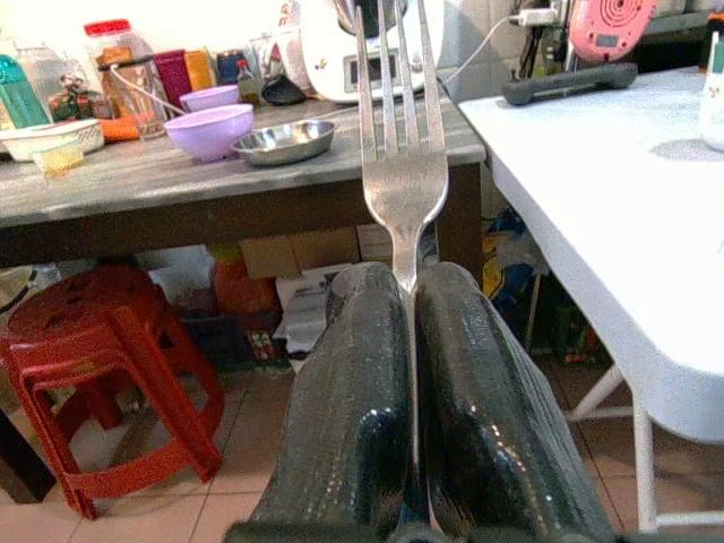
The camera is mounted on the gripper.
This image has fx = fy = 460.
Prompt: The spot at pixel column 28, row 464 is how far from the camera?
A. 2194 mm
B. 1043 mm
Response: B

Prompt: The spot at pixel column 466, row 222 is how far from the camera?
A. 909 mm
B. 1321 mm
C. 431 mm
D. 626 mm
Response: D

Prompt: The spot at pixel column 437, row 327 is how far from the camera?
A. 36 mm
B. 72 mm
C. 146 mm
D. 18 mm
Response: B

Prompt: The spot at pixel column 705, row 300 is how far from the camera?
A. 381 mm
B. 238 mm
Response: B

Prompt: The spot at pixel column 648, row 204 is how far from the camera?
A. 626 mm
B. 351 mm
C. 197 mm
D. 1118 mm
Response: B

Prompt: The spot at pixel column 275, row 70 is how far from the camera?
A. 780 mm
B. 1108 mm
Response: B

